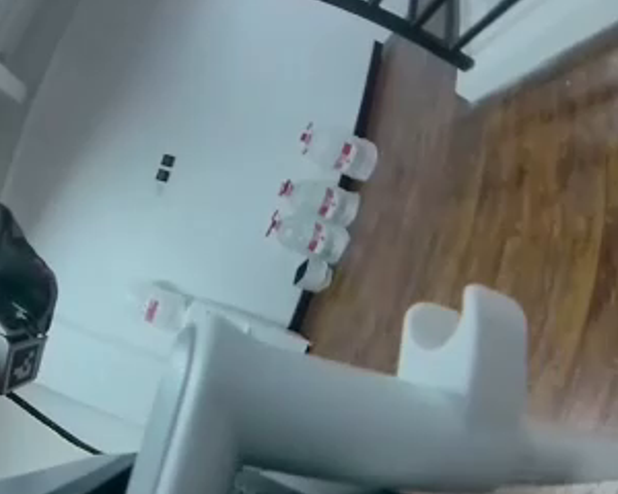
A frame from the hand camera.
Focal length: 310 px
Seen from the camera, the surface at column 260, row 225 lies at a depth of 2.29 metres.
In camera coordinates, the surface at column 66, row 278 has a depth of 1.79 metres.
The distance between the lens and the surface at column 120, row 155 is 1.98 metres.
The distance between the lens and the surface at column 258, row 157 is 2.31 metres.
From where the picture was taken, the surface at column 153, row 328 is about 1.97 metres away.
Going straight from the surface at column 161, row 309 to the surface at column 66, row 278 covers 0.83 metres.
